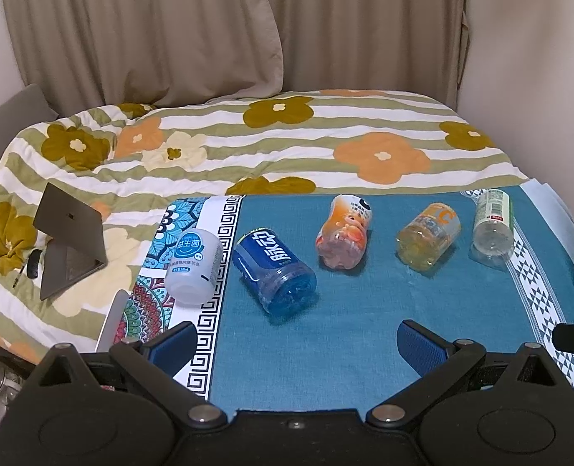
point-to-point distance the laptop at (69, 239)–the point at (334, 347) = 70 cm
extra depth of the point at (420, 58) over the laptop at (69, 239) = 47 cm
distance from camera to the point at (440, 201) = 48 cm
closer to camera (the point at (322, 301) vs the point at (326, 163)) = the point at (322, 301)
the point at (334, 347) observed depth = 32 cm
Euclidean distance the point at (326, 163) to the point at (440, 201) = 45 cm
the point at (145, 11) camera distance = 104 cm
